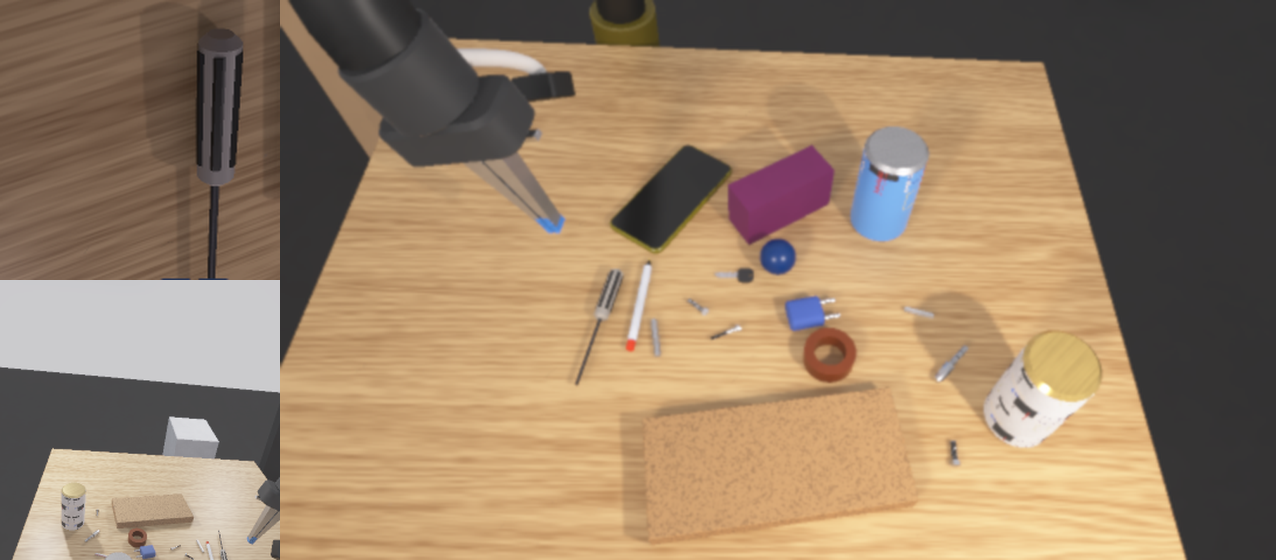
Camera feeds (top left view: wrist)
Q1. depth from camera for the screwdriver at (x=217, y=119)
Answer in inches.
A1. 7.5 in

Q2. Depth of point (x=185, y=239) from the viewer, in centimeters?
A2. 24.0 cm

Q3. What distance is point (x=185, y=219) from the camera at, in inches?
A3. 9.2 in

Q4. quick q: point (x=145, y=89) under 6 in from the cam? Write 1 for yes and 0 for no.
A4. 0

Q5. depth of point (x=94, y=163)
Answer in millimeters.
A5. 206 mm

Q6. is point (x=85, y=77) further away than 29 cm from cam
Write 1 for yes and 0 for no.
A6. 0

